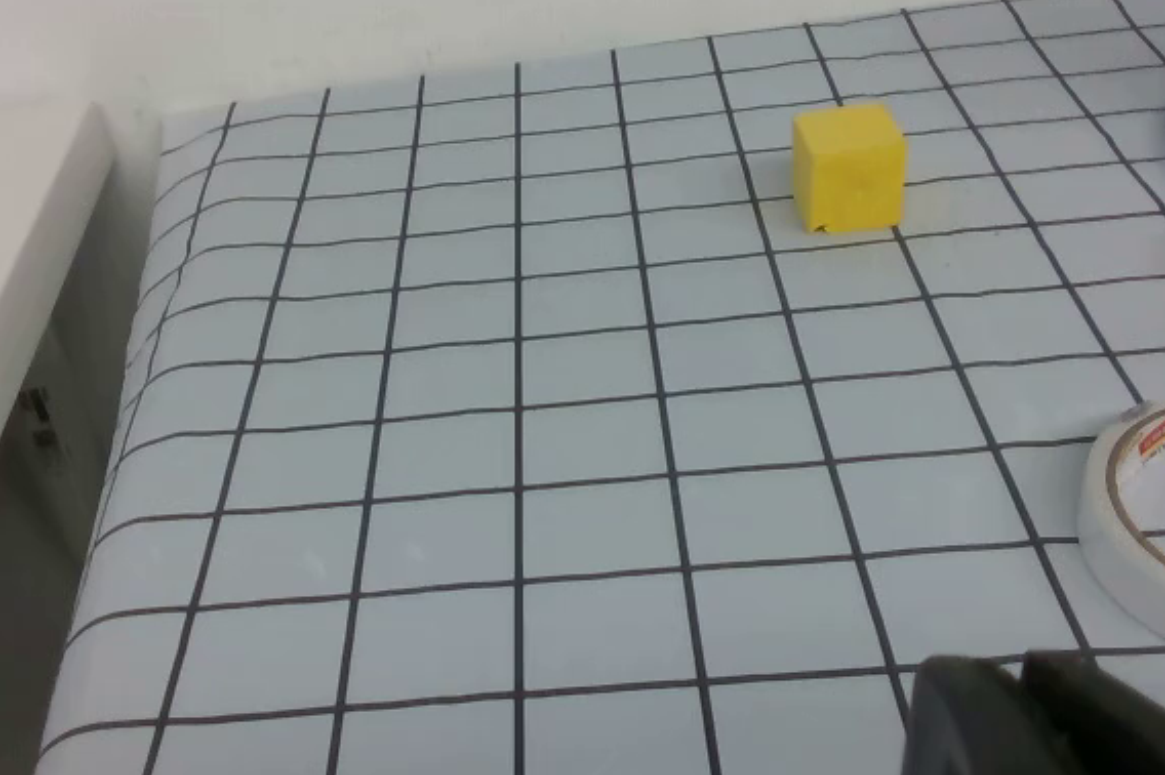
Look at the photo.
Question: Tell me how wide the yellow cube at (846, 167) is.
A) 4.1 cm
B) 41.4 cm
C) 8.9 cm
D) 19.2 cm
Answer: A

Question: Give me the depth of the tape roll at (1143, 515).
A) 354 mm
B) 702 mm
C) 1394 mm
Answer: A

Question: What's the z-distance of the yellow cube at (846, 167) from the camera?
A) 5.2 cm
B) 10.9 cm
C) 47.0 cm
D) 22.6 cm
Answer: C

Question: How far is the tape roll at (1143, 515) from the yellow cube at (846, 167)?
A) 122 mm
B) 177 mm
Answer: B

